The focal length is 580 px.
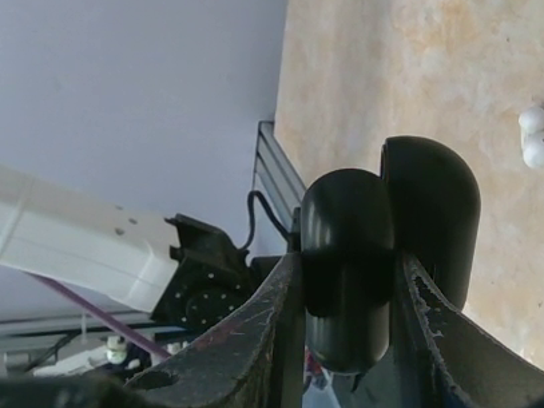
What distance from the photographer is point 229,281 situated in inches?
18.48

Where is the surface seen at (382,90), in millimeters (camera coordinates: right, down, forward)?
(81, -83, 413)

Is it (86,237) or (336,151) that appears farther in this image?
(336,151)

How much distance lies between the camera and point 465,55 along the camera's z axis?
1.003 ft

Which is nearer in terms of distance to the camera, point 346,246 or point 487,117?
point 346,246

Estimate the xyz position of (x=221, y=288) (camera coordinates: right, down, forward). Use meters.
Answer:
(-0.037, 0.065, 0.465)

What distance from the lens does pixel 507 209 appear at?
0.28 metres

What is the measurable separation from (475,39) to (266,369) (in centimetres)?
26.7

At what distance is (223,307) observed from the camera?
468 mm

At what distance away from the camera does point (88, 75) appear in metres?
0.70

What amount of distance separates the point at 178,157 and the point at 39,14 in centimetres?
22.4

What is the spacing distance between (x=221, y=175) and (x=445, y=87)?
0.50 metres

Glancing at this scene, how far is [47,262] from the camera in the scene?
17.01 inches

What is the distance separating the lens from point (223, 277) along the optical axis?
0.47 metres

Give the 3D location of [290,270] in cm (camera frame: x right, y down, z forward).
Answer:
(0.4, 1.4, 12.6)

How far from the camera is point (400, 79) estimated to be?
0.38m

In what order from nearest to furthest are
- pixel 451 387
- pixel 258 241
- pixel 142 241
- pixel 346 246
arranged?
1. pixel 451 387
2. pixel 346 246
3. pixel 142 241
4. pixel 258 241

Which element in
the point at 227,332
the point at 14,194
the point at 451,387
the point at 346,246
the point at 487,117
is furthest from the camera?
the point at 14,194

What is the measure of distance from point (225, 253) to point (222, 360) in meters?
0.41

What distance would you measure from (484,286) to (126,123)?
0.55 m

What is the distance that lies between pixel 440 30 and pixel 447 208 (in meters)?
0.23

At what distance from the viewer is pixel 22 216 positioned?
16.30 inches

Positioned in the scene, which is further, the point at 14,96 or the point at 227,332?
the point at 14,96
